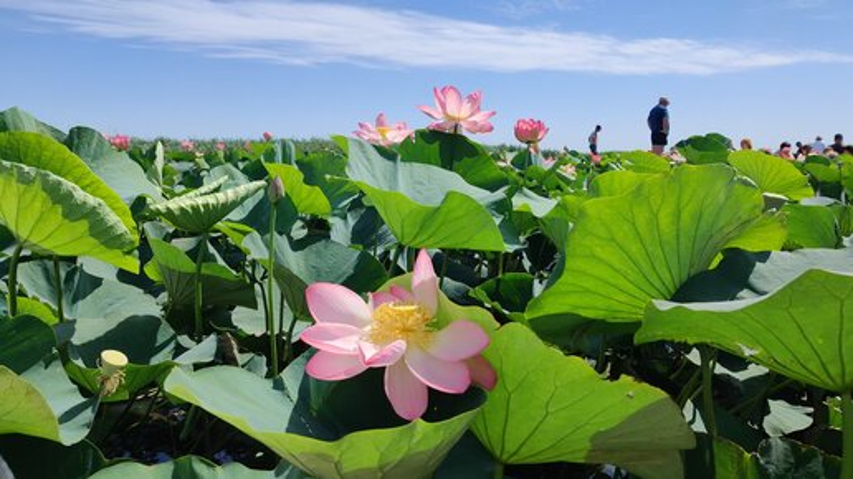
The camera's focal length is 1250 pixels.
Where along the depth axis is the large pink lotus blossom @ column 395, row 341, counting from the camera? (in meters) Reply in plain English.
It's 1.54 metres away.

Need depth of the yellow stamen @ column 402, row 324 from the camera. (in meters) Reply in plain English.
I'd estimate 1.56 metres.

Is the spot at pixel column 308, row 393 or is the green stem @ column 270, row 294 the farther one from the camera? Reply in plain English.
The green stem @ column 270, row 294 is farther.

If you stretched a string from the yellow stamen @ column 402, row 324 straight to the green stem @ column 270, row 294, how long would it be? (in meters) Reply in plain English.
~0.41 metres

dist the large pink lotus blossom @ column 395, row 341 to the spot at pixel column 308, row 393? (in meters) Reply in plain English.
Somewhere around 0.17 metres.

Compute the norm of the vector from the spot at pixel column 81, row 286 to the spot at pixel column 114, row 332. (in meters) Reply in plain English.
The distance is about 0.31 metres.

The spot at pixel column 114, row 332 is how far from the camera? (in meters) Reply in plain English.
2.06 metres or so.

Distance of the spot at pixel column 743, row 375 from the lens? (in meters) Reply in plain English.
Estimated at 2.17 metres.

